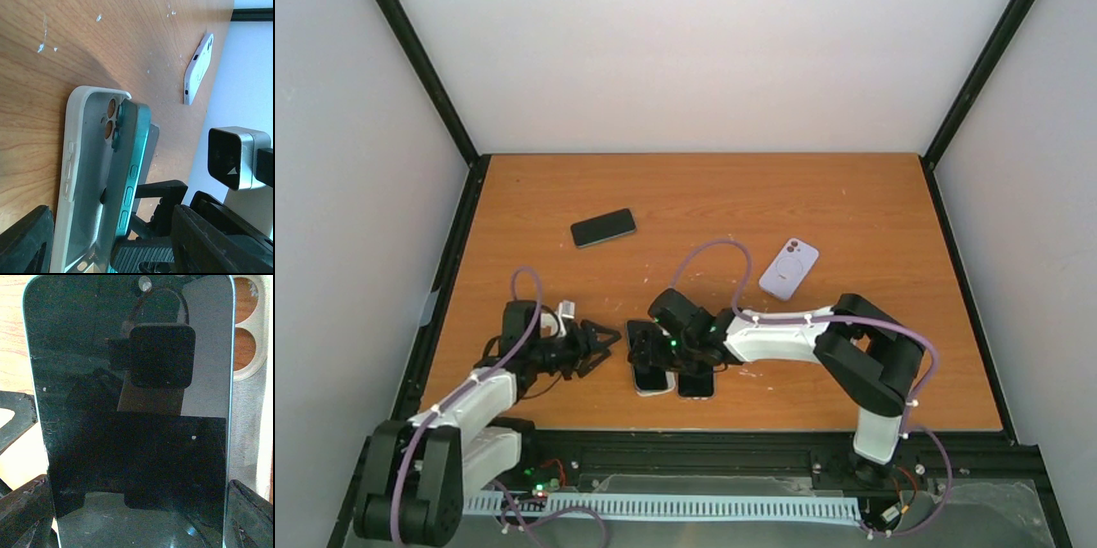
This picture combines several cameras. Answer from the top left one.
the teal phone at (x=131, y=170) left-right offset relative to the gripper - Right 10 millimeters.
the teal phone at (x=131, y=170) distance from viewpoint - 114 millimeters.
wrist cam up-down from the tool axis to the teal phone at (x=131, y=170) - Up 8 millimeters.
